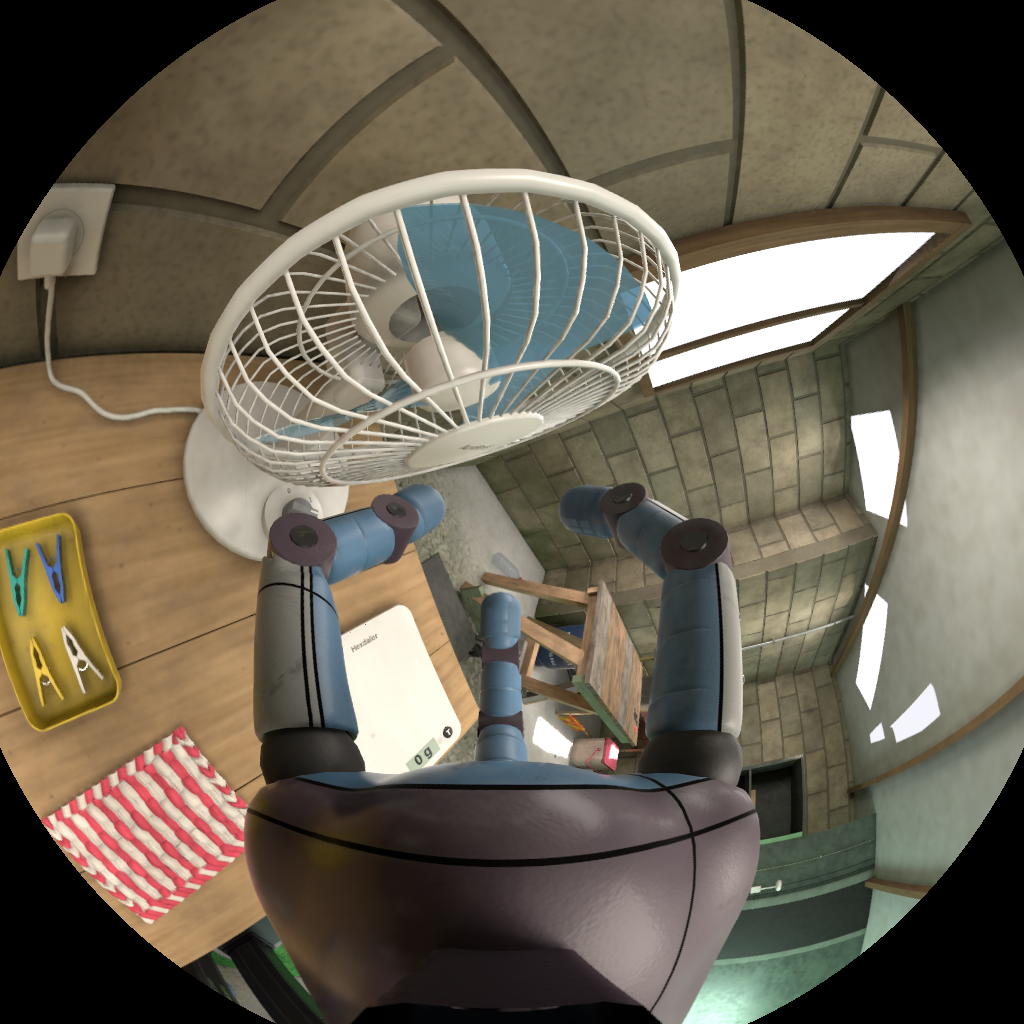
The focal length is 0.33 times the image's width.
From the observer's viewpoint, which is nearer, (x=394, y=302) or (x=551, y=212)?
(x=394, y=302)

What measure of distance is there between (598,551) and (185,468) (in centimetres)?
241.9

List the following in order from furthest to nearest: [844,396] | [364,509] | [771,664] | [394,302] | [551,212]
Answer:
[771,664], [844,396], [551,212], [394,302], [364,509]

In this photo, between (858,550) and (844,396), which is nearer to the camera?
(844,396)

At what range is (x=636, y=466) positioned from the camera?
1.920 m

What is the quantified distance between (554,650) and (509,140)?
141.5cm

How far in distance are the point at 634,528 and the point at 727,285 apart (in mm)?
688

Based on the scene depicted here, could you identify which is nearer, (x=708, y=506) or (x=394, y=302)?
(x=394, y=302)

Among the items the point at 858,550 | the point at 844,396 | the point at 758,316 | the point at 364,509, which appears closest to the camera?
the point at 364,509

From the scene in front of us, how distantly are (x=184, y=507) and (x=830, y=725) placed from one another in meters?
3.823

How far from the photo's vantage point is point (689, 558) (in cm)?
7.0

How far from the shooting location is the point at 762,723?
6.660 feet

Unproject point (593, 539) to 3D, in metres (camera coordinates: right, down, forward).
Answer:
(0.578, 0.195, 2.358)

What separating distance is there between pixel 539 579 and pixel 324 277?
2.562 metres

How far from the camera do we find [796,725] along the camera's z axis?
1798mm

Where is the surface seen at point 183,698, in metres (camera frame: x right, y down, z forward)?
(-0.287, 0.163, 0.163)

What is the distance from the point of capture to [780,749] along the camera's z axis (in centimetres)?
173.8

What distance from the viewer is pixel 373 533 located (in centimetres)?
8.7

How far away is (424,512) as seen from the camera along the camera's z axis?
0.110 meters

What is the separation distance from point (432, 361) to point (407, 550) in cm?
35.1

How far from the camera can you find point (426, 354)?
0.159m

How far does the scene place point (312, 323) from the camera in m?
0.316

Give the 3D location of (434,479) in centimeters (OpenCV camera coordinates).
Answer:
(-42.4, -17.8, 182.1)
